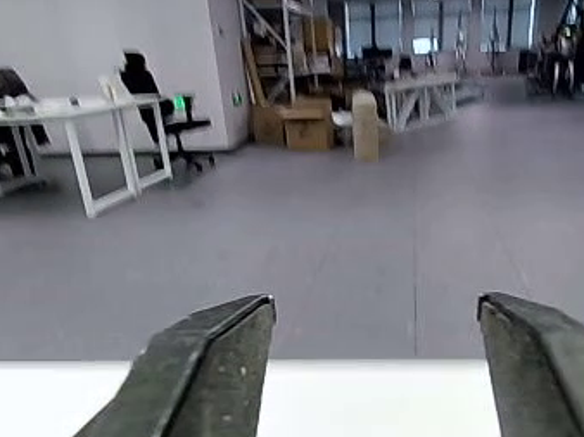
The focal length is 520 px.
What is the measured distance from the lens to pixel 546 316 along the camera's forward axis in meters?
0.072

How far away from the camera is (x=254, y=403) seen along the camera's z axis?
88 mm

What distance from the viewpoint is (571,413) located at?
0.182ft

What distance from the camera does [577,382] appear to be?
0.190ft

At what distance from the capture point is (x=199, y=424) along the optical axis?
67 mm

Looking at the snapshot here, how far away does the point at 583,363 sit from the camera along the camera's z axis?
0.061 metres

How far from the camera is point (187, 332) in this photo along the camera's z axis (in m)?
0.076
